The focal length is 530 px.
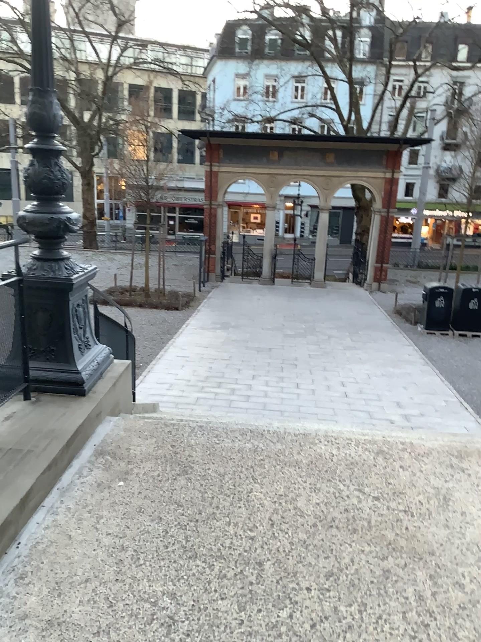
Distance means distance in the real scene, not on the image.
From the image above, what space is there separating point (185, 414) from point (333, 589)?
89.4 inches

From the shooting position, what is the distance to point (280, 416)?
167 inches

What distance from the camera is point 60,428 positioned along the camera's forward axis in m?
2.97

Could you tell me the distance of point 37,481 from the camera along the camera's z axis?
99.4 inches

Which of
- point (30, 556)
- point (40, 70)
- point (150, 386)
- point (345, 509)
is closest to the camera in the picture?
point (30, 556)

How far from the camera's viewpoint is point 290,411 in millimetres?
4328

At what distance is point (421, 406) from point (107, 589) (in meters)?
3.14

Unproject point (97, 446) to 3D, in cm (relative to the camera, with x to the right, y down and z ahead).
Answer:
(-84, 79, 315)

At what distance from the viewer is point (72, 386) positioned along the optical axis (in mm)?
3426

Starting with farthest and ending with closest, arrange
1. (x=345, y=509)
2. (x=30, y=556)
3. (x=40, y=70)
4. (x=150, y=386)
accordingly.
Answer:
(x=150, y=386) > (x=40, y=70) > (x=345, y=509) > (x=30, y=556)

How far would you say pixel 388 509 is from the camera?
2.65 m

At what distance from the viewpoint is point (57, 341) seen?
136 inches

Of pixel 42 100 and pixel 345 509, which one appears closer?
pixel 345 509

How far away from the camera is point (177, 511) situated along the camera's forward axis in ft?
8.43

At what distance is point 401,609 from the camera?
203cm

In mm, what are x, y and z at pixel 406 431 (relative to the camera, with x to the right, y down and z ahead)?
(1184, 835, 3775)

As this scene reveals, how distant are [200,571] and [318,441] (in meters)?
1.35

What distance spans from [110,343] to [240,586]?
290cm

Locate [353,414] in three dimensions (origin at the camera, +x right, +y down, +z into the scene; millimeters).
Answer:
(892, 782, 4160)

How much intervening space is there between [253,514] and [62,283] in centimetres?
185

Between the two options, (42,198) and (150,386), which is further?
(150,386)

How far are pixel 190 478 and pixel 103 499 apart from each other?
47 cm
